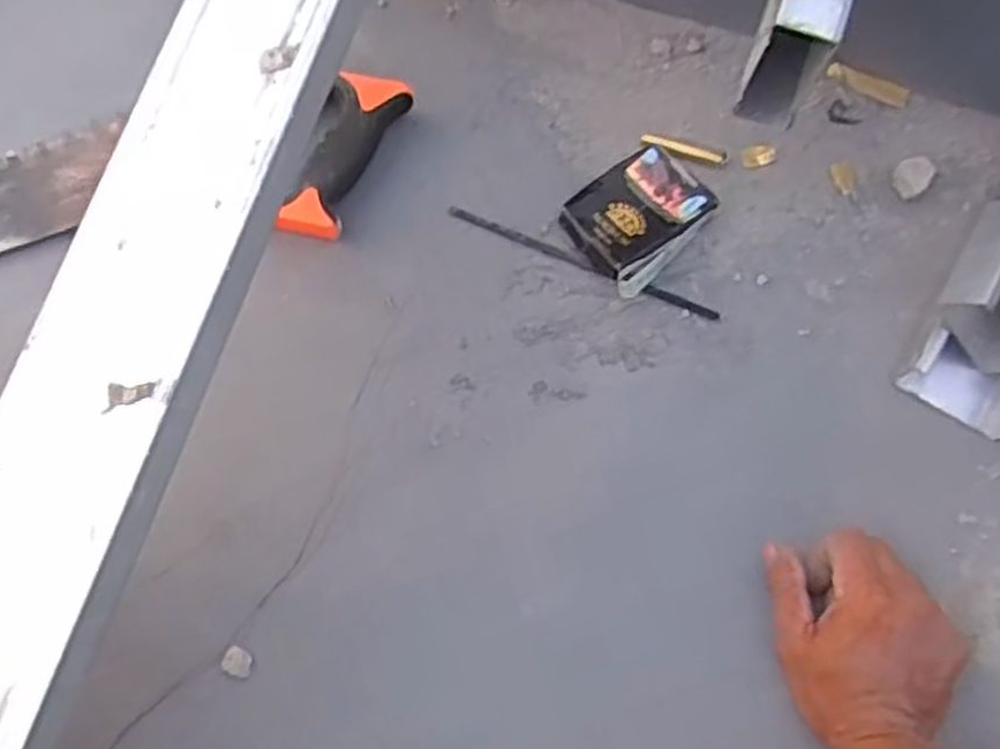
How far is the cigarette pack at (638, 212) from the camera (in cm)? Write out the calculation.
Opposite edges: (587, 260), (684, 166)
Physical span ≈ 9.0 cm
Span in the image = √((684 − 587)² + (260 − 166)²) = 135 px
Focal length ≈ 900 px
Distance from the camera = focal length × physical span / span in the image = 900 × 9.0 / 135 = 60.0 cm
